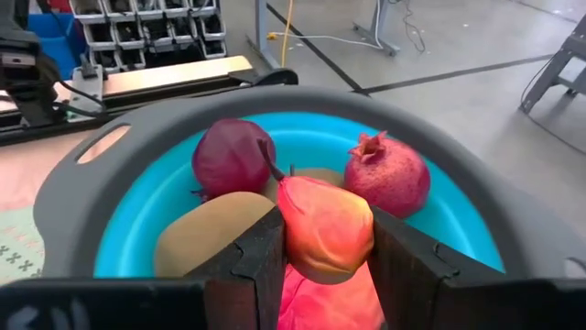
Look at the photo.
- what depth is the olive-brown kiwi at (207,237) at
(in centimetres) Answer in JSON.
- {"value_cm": 12.6}
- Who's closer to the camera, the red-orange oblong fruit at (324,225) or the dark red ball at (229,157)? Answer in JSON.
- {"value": "red-orange oblong fruit"}
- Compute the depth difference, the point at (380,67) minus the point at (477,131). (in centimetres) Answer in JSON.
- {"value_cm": 49.9}
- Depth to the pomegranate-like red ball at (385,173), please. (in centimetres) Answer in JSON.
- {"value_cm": 15.0}
